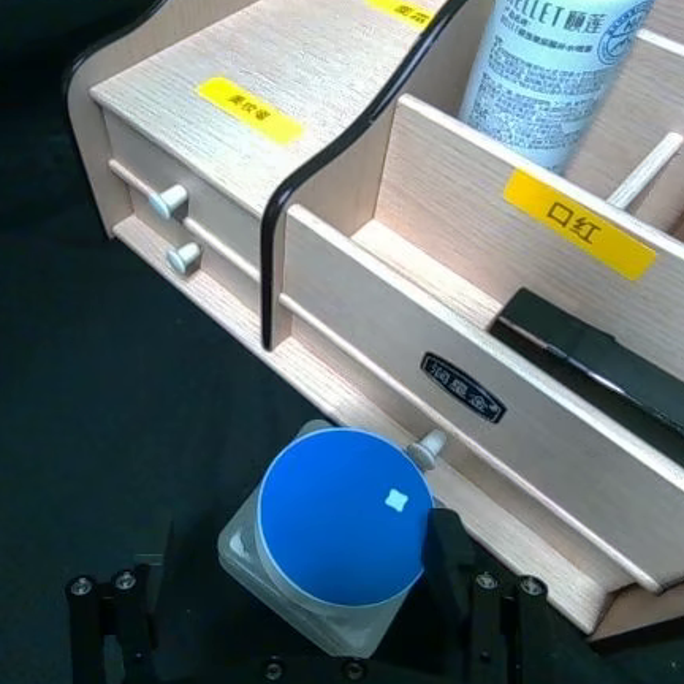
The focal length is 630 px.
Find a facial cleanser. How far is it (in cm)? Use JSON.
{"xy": [561, 62], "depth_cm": 18.1}
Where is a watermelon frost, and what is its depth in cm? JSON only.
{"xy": [344, 518], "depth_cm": 18.2}
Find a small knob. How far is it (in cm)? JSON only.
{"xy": [428, 448], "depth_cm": 22.9}
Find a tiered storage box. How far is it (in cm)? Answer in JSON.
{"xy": [467, 266], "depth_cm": 24.0}
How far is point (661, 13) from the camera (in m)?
0.243
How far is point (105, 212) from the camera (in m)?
0.305
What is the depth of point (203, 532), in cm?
23.7
